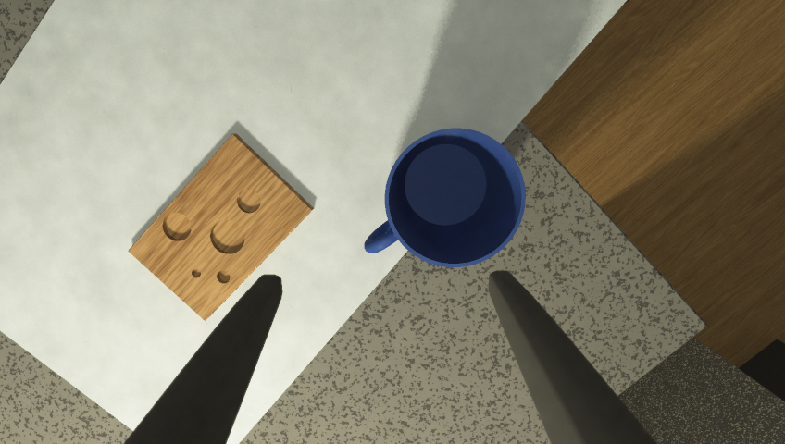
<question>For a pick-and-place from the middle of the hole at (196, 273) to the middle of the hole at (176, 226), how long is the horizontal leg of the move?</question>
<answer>about 4.6 centimetres</answer>
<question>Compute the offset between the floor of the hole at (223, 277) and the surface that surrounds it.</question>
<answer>about 0.6 centimetres</answer>
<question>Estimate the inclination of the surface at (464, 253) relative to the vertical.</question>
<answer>about 1°</answer>
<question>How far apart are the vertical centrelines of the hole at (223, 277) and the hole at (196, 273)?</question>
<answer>about 2.6 centimetres</answer>
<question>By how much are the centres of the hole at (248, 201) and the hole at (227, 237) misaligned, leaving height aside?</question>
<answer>about 4.0 centimetres</answer>
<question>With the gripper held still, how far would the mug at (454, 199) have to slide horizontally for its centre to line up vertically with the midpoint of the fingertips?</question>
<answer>about 3.6 centimetres</answer>
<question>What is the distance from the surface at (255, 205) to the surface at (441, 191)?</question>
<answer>about 16.9 centimetres</answer>
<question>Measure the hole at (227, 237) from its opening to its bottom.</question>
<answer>about 0.6 centimetres</answer>
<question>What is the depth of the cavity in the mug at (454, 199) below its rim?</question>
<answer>about 10.3 centimetres</answer>
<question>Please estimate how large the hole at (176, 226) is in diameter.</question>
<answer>about 2.7 centimetres</answer>
